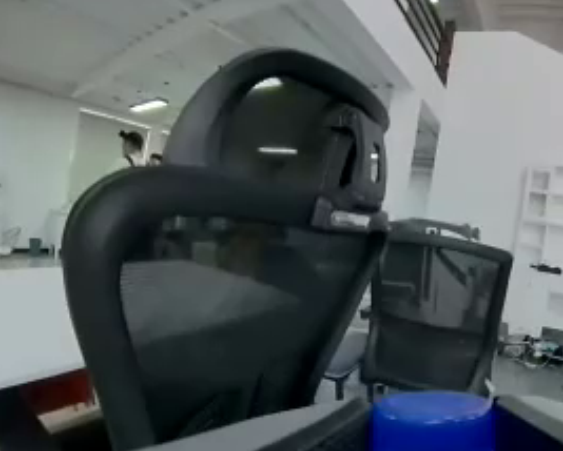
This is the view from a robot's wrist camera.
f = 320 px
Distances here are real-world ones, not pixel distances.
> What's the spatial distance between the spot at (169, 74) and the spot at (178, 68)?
about 0.26 m
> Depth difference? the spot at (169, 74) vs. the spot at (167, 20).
about 1.34 m
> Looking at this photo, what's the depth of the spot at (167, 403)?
about 0.35 m
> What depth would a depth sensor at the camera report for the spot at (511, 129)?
about 2.83 m
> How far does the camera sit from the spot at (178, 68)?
about 4.16 m
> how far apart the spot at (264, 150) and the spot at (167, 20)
about 3.45 m
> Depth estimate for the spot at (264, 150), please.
about 0.36 m
